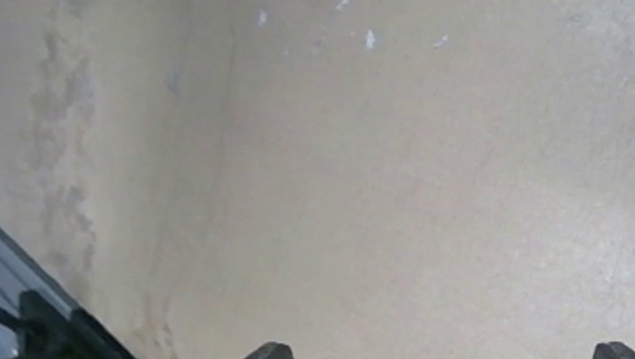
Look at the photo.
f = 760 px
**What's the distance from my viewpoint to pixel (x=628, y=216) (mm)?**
218 mm

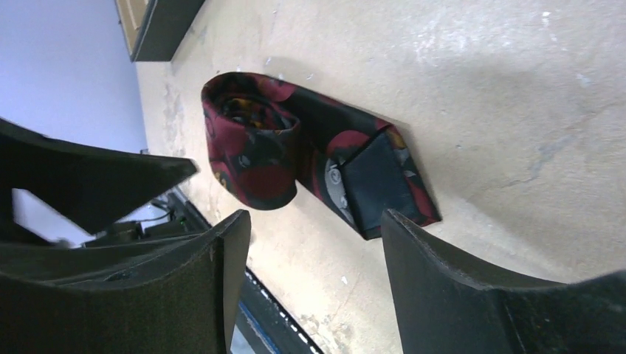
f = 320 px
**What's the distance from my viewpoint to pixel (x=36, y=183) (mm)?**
166 mm

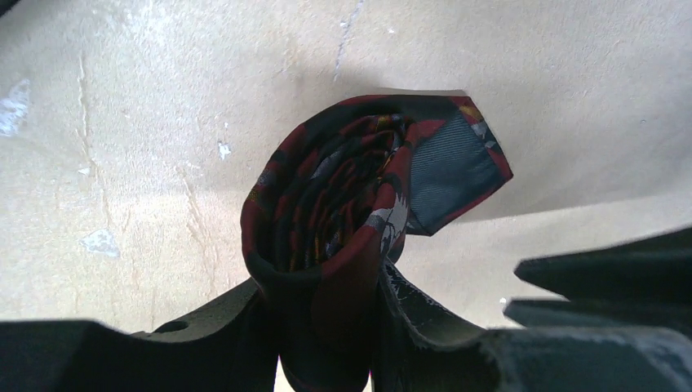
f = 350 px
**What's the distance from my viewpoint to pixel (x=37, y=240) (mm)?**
174 mm

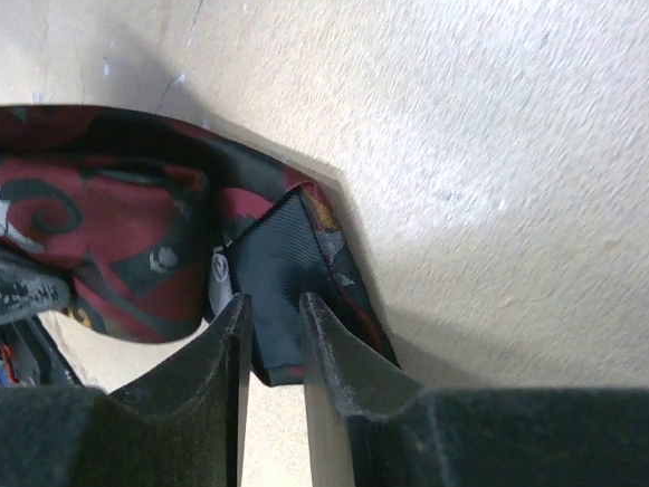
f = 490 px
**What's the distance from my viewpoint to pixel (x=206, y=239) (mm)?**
162 mm

